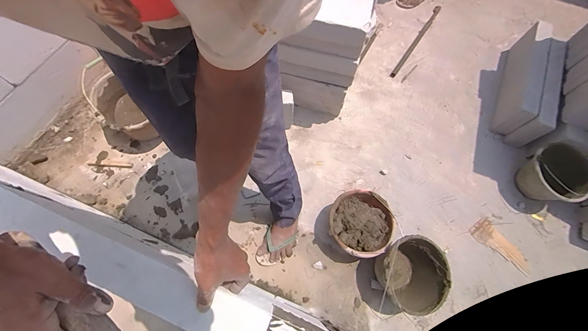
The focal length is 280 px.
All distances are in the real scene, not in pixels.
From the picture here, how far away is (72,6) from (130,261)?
1.332ft

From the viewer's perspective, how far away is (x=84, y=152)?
46.19 inches

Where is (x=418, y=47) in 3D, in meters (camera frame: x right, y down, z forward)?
(0.645, -0.608, 1.440)

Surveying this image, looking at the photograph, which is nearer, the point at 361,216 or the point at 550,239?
the point at 361,216

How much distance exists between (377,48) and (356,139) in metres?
0.549

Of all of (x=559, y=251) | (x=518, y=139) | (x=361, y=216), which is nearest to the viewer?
(x=361, y=216)

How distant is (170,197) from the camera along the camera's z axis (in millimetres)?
1149

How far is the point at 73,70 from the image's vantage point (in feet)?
3.919

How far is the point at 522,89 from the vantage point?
1.239m

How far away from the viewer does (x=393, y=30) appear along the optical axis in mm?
1533

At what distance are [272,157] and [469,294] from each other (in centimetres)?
95.4

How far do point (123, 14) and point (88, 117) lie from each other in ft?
4.282

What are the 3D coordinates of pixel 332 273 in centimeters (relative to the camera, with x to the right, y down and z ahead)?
(14.6, 41.5, 107.1)

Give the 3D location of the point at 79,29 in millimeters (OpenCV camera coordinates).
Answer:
(-213, -136, 278)

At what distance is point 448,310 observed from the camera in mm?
1052

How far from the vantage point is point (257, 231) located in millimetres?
1124

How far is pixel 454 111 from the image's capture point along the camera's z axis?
52.56 inches

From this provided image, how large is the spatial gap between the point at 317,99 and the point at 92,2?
3.497 ft

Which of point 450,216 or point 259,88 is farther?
point 450,216

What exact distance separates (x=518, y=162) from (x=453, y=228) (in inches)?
16.09

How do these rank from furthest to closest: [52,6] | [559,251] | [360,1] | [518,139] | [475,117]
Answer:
[475,117]
[518,139]
[559,251]
[360,1]
[52,6]

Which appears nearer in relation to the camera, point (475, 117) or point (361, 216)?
point (361, 216)

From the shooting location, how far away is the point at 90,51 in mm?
1186
